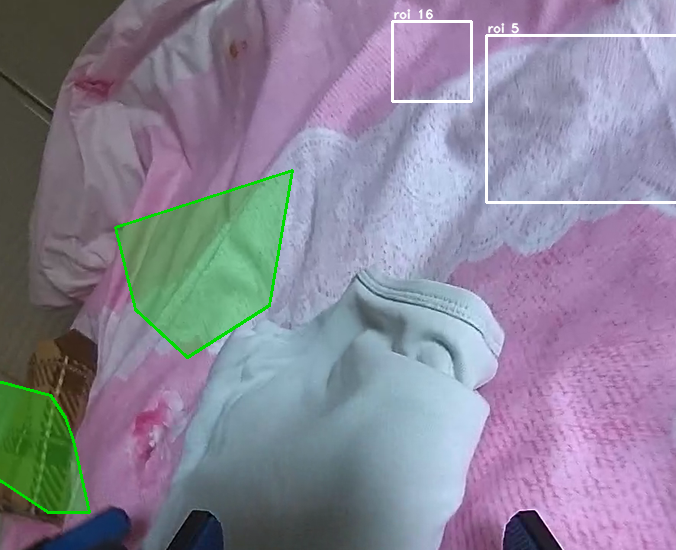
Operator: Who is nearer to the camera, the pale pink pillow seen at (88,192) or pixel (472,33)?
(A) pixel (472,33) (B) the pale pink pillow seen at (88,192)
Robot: A
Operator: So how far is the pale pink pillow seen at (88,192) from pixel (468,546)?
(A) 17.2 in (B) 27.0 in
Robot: B
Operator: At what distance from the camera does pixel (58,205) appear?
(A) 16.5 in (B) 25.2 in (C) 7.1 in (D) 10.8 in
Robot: B
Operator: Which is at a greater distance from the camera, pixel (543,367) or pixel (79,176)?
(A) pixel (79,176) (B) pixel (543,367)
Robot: A
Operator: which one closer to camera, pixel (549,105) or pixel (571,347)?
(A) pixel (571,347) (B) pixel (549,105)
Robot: A
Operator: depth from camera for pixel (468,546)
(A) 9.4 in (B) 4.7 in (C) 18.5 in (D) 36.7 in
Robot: B
